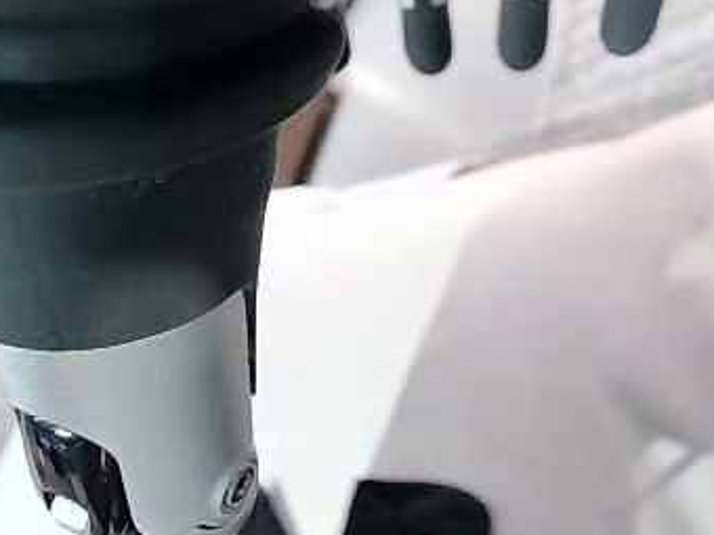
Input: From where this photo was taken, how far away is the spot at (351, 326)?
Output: Close to 55.1 cm.
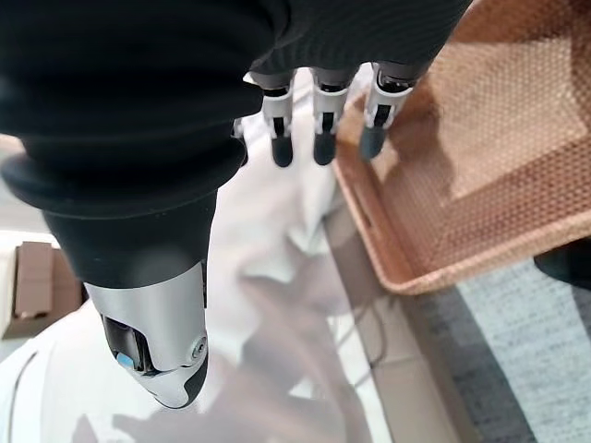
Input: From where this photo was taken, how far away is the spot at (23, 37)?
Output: Close to 3.7 cm.
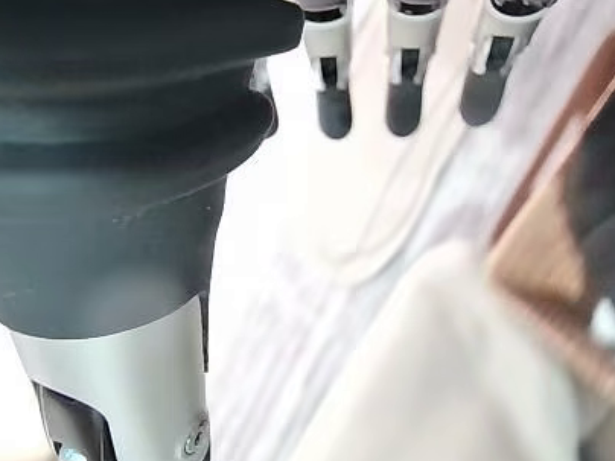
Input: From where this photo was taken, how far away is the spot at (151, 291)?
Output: Close to 6.8 cm.
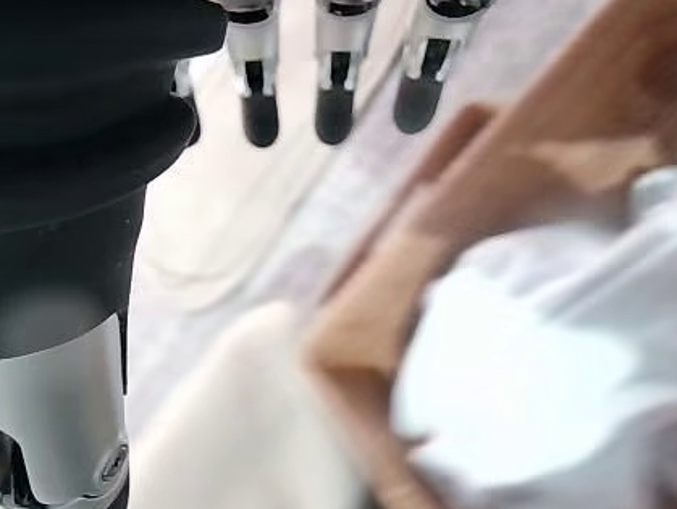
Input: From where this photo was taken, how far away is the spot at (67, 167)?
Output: Close to 5.0 cm.
